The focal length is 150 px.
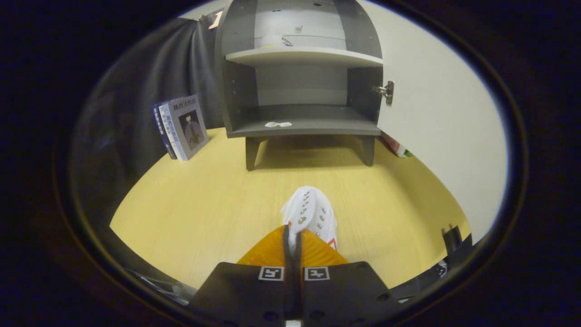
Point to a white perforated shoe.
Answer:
(310, 214)

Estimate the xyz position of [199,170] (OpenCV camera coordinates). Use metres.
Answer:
(-0.288, 0.005, 0.387)

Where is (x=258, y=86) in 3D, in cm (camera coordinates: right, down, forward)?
(-13.0, -34.3, 45.2)

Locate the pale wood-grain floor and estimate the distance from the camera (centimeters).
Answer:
[204, 204], 28.4 centimeters

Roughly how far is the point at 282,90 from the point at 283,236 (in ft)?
1.735

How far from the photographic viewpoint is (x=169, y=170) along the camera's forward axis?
389mm

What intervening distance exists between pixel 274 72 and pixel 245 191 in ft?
1.517

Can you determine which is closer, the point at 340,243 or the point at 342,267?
the point at 342,267

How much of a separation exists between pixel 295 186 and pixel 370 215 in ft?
0.583

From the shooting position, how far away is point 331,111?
0.416 metres

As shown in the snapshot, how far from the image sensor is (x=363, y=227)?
0.784ft

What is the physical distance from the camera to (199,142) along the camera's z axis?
487 mm

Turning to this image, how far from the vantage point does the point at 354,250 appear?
0.664 feet

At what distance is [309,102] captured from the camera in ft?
1.664

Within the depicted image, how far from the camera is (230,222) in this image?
25.3cm

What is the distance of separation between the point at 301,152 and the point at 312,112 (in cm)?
14.3

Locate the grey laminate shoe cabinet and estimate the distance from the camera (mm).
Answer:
(302, 72), 424 mm

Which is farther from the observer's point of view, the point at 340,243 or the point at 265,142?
the point at 265,142

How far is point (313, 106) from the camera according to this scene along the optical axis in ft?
1.551

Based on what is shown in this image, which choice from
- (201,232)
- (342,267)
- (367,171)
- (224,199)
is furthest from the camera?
(367,171)
